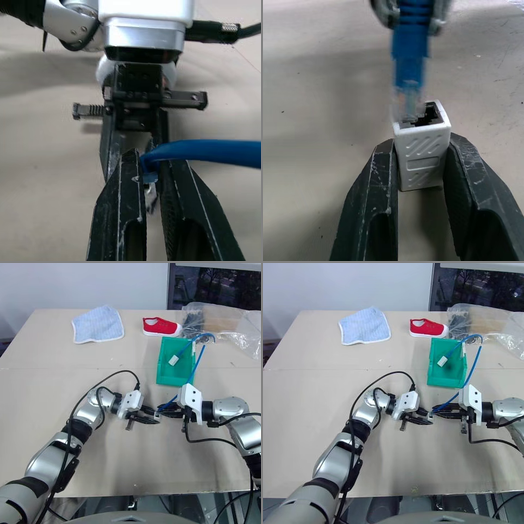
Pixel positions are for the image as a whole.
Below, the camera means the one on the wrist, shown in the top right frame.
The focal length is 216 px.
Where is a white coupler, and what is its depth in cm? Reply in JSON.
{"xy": [421, 155], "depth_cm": 8.1}
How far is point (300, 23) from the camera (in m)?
0.23
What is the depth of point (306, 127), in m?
0.12
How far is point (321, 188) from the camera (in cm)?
9.5
